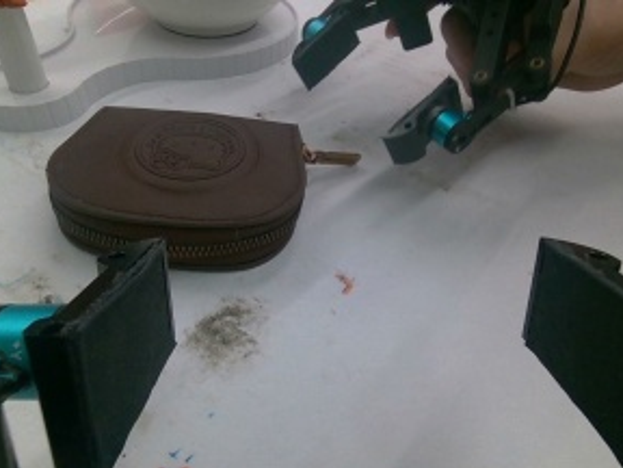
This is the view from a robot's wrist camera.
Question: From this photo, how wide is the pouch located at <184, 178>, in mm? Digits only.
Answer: 103

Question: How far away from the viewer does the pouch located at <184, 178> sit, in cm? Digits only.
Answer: 19.5

